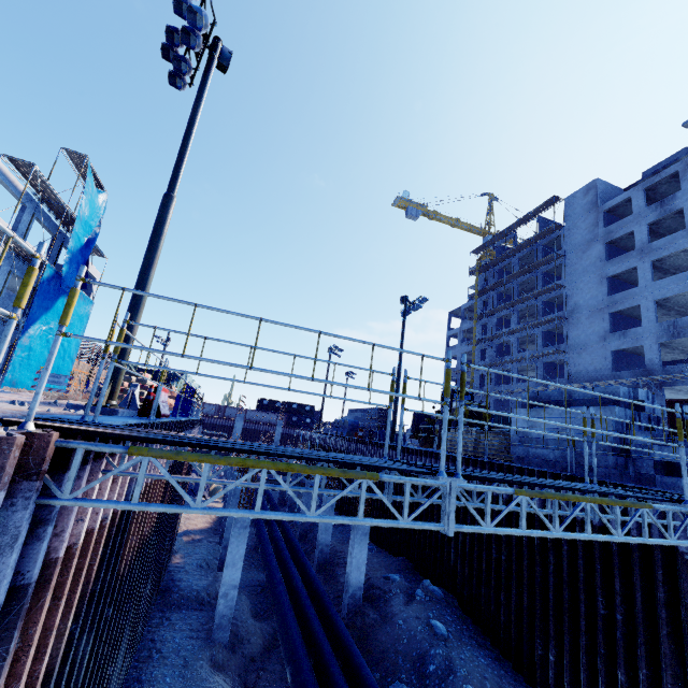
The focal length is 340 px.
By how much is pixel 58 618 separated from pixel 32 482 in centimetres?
227

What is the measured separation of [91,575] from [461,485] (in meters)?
4.90

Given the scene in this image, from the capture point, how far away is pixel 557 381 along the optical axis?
3709 centimetres

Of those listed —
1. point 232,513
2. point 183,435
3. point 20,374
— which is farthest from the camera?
point 20,374

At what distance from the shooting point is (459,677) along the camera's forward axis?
1045cm

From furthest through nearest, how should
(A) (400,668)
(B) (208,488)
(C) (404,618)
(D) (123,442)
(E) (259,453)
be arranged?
1. (B) (208,488)
2. (C) (404,618)
3. (A) (400,668)
4. (D) (123,442)
5. (E) (259,453)

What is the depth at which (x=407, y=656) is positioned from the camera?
1158 centimetres

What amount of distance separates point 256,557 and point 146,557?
14970 millimetres

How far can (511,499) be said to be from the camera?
12.9m

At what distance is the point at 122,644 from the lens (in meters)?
8.29

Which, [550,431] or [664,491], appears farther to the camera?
[550,431]

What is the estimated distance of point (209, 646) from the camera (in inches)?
470

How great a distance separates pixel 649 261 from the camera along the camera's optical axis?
3238 cm

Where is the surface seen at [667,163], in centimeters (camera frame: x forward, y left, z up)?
(3666, -3442, 1919)

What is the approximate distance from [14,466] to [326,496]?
18.7 metres

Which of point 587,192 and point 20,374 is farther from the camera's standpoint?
point 587,192

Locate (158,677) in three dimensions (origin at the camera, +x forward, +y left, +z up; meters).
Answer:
(10.24, 5.52, -9.94)

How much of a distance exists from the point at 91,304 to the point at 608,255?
5100cm

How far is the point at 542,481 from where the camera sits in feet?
16.1

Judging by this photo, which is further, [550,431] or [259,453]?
[550,431]

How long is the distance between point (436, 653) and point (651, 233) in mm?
43179

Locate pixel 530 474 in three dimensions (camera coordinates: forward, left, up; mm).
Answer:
(12273, -6655, -4660)

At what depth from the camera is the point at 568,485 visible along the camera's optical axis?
4.80 meters
